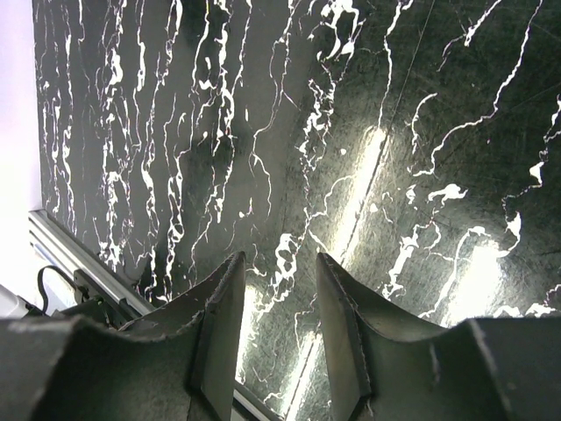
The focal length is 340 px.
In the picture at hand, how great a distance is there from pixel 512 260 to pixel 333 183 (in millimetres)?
132

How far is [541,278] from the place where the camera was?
205 millimetres

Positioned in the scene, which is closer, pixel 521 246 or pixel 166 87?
pixel 521 246

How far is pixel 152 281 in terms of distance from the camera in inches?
18.18

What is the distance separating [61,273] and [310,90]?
0.587 m

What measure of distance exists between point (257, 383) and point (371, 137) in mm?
290

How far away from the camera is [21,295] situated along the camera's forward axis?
75.4 centimetres

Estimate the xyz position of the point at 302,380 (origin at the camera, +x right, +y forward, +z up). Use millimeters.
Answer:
(18, 335, -163)

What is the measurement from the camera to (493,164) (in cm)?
20.8

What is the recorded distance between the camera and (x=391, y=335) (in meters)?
0.061

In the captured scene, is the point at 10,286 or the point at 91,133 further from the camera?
the point at 10,286

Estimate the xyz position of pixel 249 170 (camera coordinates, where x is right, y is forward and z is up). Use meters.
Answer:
(-0.033, 0.324, 0.041)

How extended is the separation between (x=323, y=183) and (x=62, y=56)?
457 mm

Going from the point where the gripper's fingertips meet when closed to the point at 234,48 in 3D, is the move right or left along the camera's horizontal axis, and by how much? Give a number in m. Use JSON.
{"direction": "left", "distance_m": 0.043}

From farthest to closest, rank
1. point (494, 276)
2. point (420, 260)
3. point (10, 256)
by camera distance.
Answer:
1. point (10, 256)
2. point (420, 260)
3. point (494, 276)

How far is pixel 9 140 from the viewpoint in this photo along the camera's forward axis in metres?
0.606

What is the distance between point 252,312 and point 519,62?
301 mm

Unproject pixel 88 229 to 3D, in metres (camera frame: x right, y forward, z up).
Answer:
(-0.314, 0.546, -0.024)

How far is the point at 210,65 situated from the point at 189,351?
318mm

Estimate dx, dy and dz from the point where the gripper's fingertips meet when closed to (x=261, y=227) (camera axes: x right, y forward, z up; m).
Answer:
(-0.020, 0.179, 0.007)

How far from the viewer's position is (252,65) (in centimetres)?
29.9

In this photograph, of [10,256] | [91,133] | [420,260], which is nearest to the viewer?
[420,260]

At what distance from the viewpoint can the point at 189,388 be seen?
6.3 cm

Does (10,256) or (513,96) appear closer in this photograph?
(513,96)

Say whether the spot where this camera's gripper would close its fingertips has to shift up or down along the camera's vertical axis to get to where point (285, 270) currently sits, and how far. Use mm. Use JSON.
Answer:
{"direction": "down", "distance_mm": 33}

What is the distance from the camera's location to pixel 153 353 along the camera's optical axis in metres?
0.046

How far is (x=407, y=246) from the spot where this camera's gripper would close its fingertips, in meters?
0.135
